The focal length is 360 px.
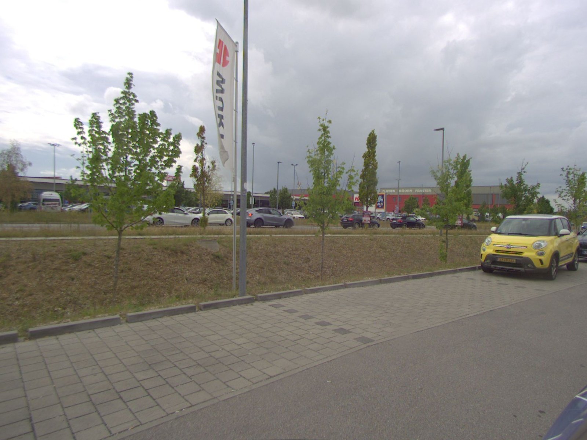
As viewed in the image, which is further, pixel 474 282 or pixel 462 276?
pixel 462 276

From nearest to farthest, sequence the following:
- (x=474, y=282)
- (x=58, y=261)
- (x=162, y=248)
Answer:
1. (x=474, y=282)
2. (x=58, y=261)
3. (x=162, y=248)

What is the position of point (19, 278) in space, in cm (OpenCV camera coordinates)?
(-722, 149, 964)

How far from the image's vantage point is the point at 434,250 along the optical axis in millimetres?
21179

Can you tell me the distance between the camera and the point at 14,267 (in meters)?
9.82

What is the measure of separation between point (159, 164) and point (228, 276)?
5107 mm

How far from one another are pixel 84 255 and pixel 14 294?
2.13 meters

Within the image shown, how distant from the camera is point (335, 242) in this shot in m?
18.2

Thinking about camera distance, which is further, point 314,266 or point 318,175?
point 314,266

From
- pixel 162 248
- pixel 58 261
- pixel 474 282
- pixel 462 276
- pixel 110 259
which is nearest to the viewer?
pixel 474 282

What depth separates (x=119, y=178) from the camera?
8.34 metres

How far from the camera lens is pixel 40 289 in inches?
380

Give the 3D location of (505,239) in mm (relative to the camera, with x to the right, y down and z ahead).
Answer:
(5690, 518, 9774)

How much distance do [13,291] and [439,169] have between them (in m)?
17.0

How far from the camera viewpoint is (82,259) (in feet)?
35.7

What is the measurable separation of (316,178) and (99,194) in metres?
7.19

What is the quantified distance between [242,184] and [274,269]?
770cm

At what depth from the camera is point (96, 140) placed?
8.63 metres

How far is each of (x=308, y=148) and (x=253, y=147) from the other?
39.3 metres

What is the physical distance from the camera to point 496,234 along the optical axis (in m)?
10.2

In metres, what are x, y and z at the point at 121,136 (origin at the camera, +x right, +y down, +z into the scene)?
(-4.05, -1.90, 8.56)

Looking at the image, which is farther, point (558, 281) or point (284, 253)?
point (284, 253)

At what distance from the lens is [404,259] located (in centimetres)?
1896
